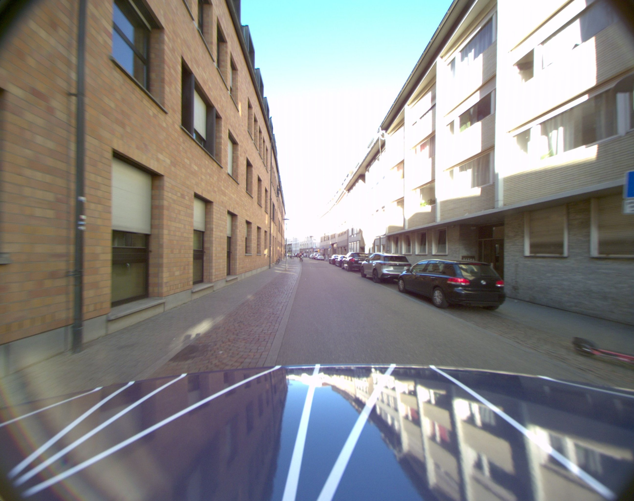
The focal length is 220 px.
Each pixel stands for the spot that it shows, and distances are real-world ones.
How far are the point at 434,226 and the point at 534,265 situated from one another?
4.73 meters

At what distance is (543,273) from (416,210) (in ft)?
28.2

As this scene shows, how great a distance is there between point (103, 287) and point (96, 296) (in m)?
0.19

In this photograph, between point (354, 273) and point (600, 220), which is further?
point (354, 273)

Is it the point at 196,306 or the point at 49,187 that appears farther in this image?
the point at 196,306

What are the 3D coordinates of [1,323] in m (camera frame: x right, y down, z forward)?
(-3.91, 0.87, 2.74)

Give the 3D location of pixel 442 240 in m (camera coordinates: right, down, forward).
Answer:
(8.38, -0.84, 15.03)

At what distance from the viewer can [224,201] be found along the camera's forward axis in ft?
32.7

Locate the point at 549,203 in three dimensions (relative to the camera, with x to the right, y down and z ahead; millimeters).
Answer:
(6334, -1363, 6086)

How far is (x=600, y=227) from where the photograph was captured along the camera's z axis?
5.66m

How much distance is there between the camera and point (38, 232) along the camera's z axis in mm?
3126

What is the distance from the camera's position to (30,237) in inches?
120

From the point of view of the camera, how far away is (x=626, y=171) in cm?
503

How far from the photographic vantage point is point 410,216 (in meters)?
14.7

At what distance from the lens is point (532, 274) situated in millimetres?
7292

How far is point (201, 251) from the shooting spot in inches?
336

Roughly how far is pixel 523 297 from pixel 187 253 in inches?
442

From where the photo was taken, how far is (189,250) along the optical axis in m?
7.03

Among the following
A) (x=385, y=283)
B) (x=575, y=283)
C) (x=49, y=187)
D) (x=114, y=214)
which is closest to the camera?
(x=49, y=187)

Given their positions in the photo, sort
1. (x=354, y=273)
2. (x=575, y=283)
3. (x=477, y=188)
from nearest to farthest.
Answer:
(x=575, y=283) → (x=477, y=188) → (x=354, y=273)

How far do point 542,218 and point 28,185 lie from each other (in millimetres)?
11816

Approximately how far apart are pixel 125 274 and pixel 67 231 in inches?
83.6

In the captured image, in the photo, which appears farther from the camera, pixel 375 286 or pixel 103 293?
pixel 375 286
